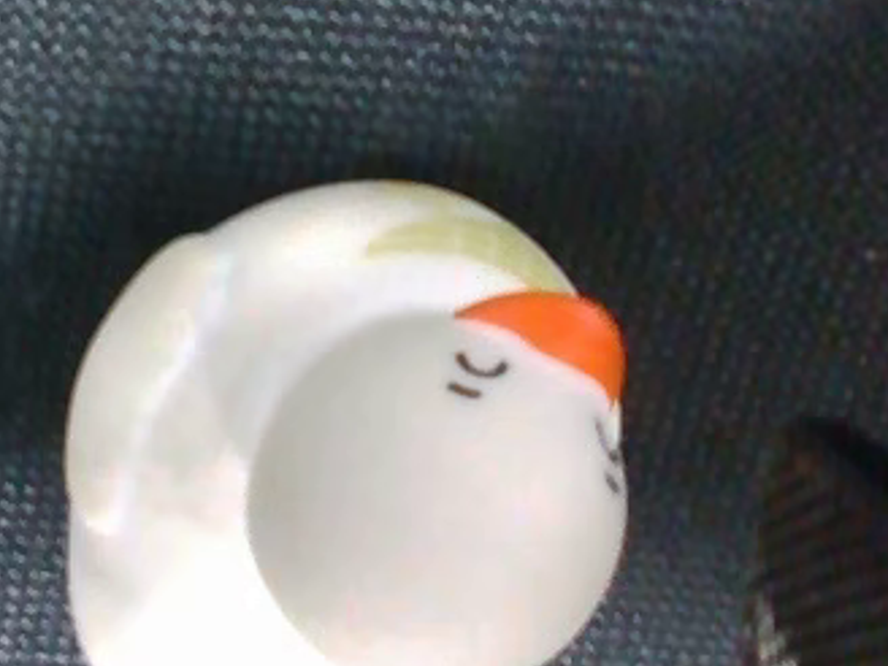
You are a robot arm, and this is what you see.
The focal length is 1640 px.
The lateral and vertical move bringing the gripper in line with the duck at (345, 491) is 0.6 centimeters to the right and 0.9 centimeters up.
